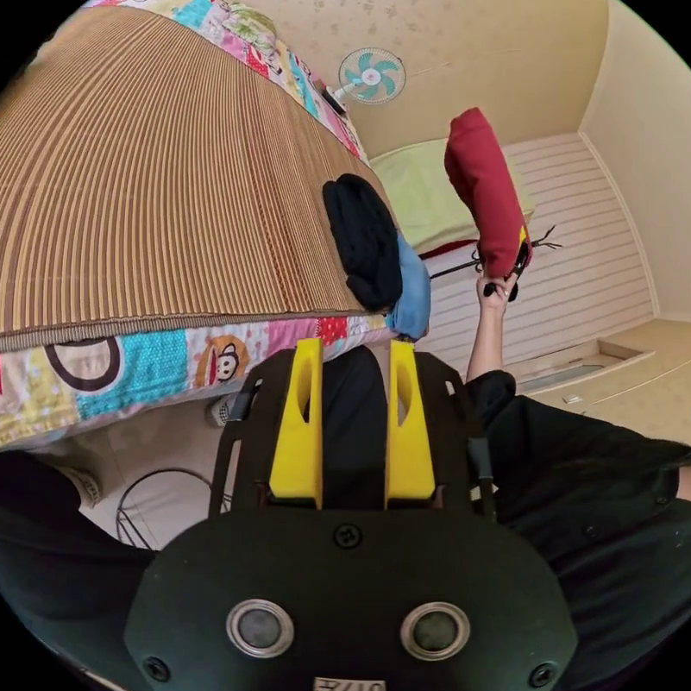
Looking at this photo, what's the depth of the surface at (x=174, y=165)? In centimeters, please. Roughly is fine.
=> 22 centimeters.
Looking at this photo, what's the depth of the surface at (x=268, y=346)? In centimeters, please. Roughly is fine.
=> 34 centimeters.
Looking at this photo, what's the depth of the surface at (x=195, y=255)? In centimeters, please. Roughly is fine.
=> 24 centimeters.
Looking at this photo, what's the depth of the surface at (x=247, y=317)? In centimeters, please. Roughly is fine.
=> 30 centimeters.
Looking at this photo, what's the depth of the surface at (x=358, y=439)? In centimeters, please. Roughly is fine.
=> 46 centimeters.
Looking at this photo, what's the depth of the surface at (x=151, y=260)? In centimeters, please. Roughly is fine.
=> 19 centimeters.
